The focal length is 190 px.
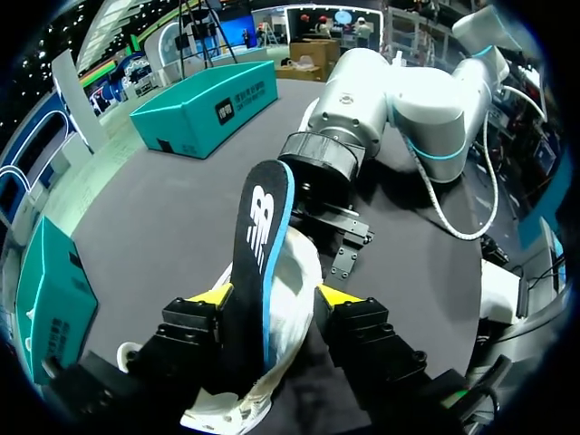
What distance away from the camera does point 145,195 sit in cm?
35.9

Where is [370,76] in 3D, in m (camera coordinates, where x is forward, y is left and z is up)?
(0.182, -0.115, 0.184)

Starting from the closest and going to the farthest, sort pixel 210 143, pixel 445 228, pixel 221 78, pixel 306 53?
pixel 445 228, pixel 210 143, pixel 221 78, pixel 306 53

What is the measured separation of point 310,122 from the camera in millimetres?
213

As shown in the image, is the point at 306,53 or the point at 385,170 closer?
the point at 385,170

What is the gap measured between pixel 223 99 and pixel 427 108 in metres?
0.401

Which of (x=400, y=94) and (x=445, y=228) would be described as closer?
(x=400, y=94)

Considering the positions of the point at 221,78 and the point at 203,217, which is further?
the point at 221,78

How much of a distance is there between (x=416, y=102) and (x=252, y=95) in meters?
0.433

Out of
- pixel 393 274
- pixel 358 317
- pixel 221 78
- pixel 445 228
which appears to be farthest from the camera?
pixel 221 78

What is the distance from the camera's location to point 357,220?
0.174m

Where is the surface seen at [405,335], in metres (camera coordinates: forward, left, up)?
(0.171, -0.156, -0.152)

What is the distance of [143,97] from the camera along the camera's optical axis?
4.160 metres

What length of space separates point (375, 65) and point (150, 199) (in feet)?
1.584

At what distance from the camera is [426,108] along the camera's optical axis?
139 mm

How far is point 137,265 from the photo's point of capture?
25.9 centimetres

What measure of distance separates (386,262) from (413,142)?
17.6cm

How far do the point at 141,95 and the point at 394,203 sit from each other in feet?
25.381

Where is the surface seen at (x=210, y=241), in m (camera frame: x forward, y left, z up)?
(0.278, 0.110, -0.038)

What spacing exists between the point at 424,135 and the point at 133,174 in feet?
2.129

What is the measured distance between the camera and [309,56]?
1974 mm

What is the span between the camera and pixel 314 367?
6.67 inches

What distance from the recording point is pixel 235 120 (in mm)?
435
